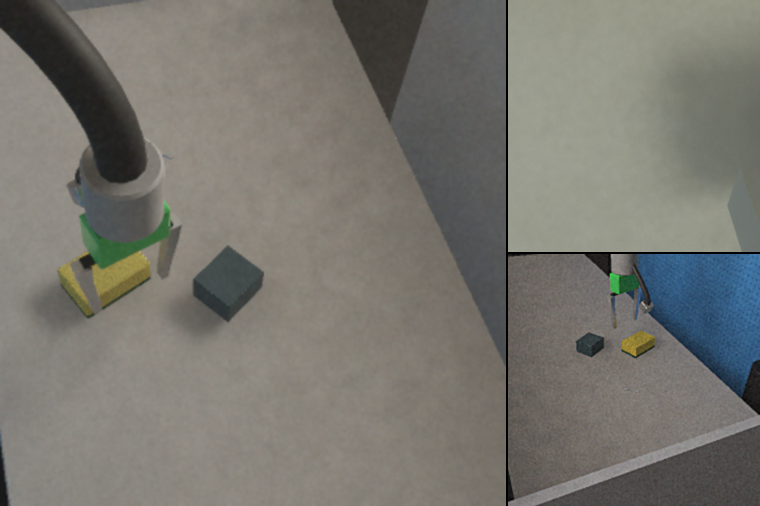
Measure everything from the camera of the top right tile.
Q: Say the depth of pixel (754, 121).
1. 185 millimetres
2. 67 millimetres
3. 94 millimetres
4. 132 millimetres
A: 1
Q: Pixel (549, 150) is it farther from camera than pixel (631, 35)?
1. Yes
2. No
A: 1
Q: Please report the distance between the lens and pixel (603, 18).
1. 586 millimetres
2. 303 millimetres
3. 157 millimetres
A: 3
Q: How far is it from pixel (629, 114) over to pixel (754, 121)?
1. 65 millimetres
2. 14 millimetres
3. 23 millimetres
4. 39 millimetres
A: 4
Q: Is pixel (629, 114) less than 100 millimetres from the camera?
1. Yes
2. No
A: 2
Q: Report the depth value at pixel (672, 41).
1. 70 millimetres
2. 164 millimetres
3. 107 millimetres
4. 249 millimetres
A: 2
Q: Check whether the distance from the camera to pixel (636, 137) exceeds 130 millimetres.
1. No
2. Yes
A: 2
